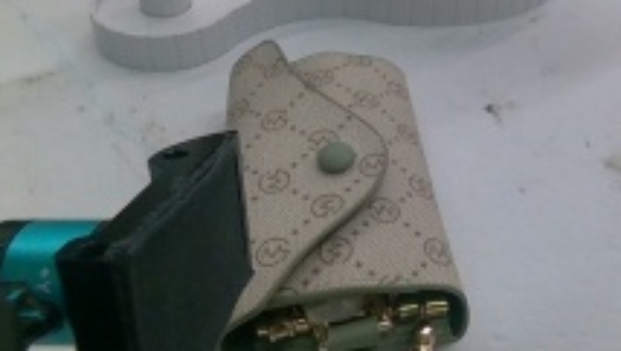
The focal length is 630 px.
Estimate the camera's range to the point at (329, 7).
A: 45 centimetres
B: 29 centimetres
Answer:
B: 29 centimetres
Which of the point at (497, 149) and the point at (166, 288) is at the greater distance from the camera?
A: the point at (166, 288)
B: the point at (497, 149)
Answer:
B: the point at (497, 149)
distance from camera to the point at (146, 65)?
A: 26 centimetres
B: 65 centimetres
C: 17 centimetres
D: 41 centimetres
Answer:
A: 26 centimetres
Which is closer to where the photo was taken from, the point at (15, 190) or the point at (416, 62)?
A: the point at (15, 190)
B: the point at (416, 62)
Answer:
A: the point at (15, 190)
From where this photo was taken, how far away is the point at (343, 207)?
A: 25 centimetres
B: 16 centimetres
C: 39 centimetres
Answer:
B: 16 centimetres
